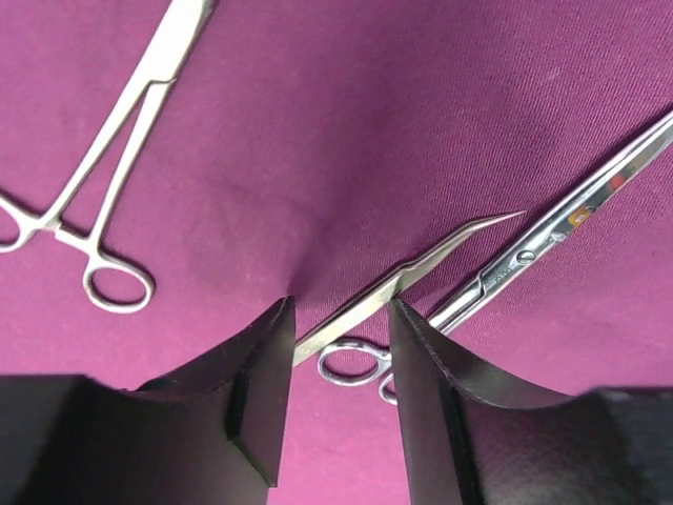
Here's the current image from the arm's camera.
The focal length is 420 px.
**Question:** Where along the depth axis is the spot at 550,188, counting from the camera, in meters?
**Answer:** 0.11 meters

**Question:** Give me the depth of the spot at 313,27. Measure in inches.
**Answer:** 4 inches

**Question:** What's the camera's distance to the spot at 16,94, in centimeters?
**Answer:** 10 centimeters

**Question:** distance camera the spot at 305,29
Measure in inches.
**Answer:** 4 inches

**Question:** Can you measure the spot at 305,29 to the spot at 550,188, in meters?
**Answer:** 0.08 meters

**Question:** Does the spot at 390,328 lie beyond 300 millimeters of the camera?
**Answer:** No

